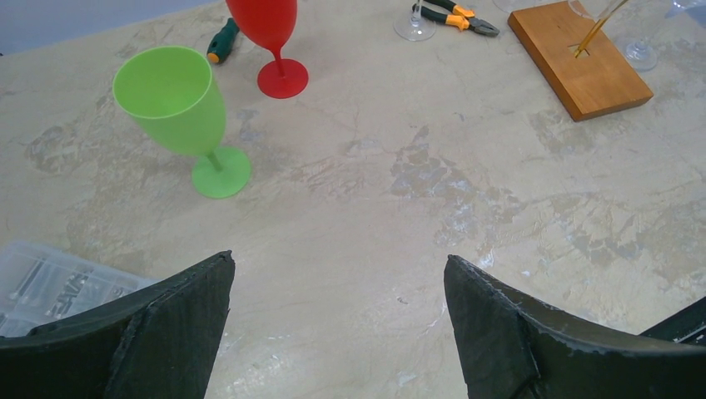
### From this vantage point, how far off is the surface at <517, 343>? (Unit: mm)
82 millimeters

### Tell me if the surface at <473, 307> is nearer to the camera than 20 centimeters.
Yes

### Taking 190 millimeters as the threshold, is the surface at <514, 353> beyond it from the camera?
No

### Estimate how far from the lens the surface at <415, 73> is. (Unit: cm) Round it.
53 centimeters

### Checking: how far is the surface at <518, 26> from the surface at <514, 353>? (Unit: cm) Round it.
61 centimeters

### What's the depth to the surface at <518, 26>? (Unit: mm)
561 millimeters

